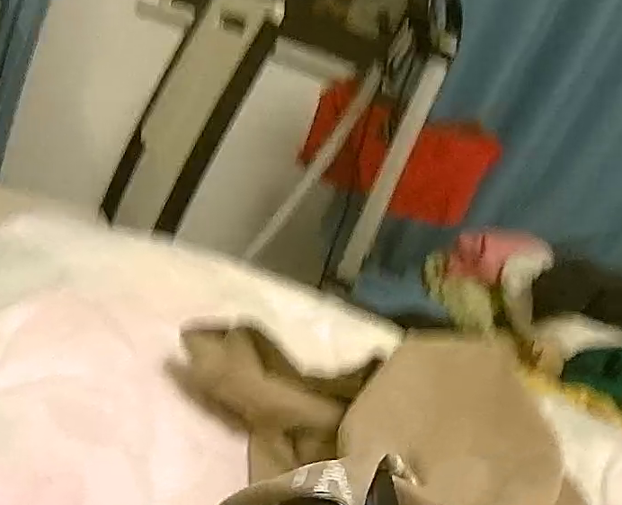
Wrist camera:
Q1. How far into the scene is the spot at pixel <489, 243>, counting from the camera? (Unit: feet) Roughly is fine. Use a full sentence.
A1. From the lens, the spot at pixel <489, 243> is about 5 ft away.

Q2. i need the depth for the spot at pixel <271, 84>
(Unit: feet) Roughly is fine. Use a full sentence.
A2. The camera sees the spot at pixel <271, 84> at a depth of 5 ft.

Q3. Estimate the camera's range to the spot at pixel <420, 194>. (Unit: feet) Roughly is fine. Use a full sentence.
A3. From where the picture was taken, the spot at pixel <420, 194> is about 4 ft away.

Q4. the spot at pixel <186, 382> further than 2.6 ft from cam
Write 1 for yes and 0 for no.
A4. 0

